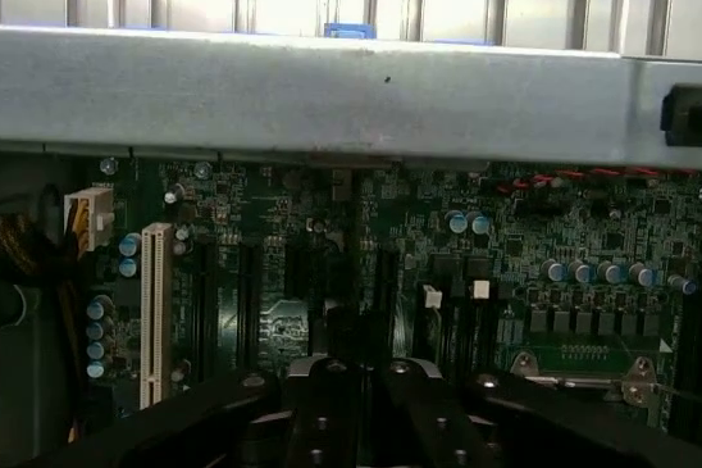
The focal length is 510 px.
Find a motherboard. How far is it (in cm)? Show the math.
Location: (550, 276)
Edge pixels: (92, 283), (681, 297)
Apparent size = √((681 − 92)² + (297 − 283)²) = 589 px
True size ≈ 27.1 cm
Distance from the camera = focal length × true size / apparent size = 510 × 27.1 / 589 = 23.5 cm
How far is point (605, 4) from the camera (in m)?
0.239
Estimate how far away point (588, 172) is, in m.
0.225
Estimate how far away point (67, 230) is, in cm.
19.1
